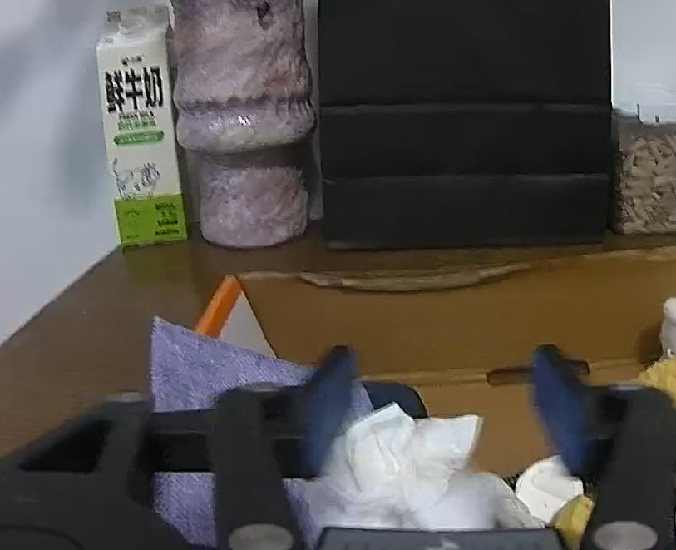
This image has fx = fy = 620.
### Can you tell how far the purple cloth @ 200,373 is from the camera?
9.2 inches.

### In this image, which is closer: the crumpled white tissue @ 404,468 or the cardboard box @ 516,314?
The crumpled white tissue.

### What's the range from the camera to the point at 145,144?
23.0 inches.

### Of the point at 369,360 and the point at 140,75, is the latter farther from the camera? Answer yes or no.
Yes.

